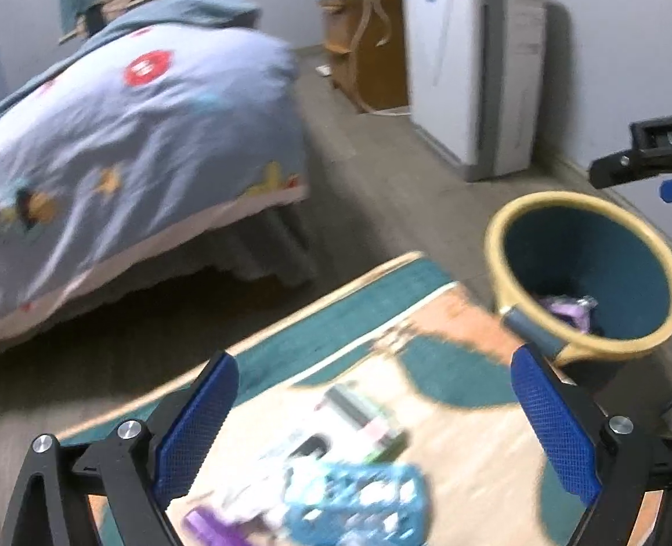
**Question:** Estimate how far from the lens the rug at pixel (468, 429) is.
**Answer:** The distance from the camera to the rug at pixel (468, 429) comes out to 264 mm.

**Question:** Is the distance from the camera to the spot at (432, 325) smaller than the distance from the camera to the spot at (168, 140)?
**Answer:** yes

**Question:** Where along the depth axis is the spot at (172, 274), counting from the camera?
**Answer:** The spot at (172, 274) sits 567 mm from the camera.

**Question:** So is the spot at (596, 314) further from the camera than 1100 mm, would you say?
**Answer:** no

